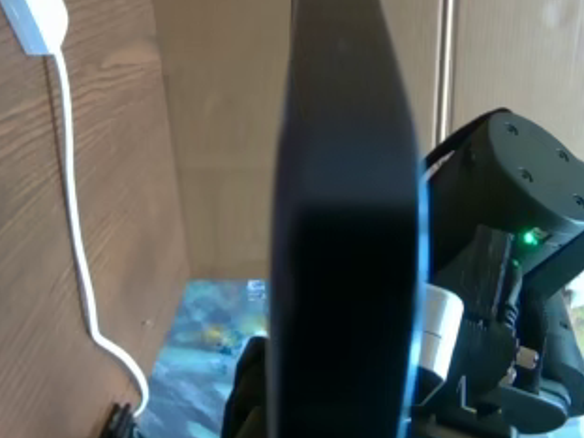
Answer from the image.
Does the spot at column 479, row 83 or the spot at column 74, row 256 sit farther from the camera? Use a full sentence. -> Of the two, the spot at column 479, row 83 and the spot at column 74, row 256, the farther is the spot at column 479, row 83.
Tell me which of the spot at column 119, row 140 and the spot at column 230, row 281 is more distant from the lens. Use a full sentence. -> Checking the spot at column 119, row 140 against the spot at column 230, row 281, the farther from the camera turns out to be the spot at column 230, row 281.
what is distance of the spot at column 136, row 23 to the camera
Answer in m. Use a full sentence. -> Looking through the camera, the spot at column 136, row 23 is about 0.80 metres away.
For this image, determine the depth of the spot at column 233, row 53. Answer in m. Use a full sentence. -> The spot at column 233, row 53 appears at a camera distance of 0.91 metres.
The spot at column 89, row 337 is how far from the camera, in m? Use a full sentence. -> The distance from the camera to the spot at column 89, row 337 is 0.64 metres.
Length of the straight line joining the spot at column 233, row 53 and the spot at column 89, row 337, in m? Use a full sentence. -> From the spot at column 233, row 53 to the spot at column 89, row 337 it is 0.48 metres.
